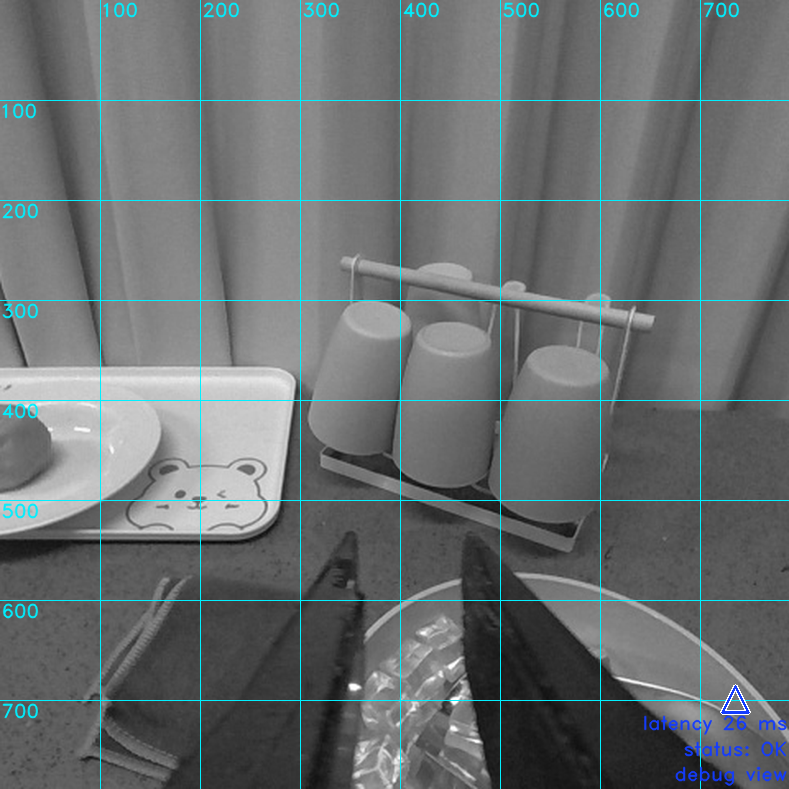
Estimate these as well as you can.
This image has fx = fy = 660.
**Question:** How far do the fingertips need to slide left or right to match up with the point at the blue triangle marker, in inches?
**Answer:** 6.5 inches to the right

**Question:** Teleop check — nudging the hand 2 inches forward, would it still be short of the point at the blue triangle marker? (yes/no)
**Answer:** yes

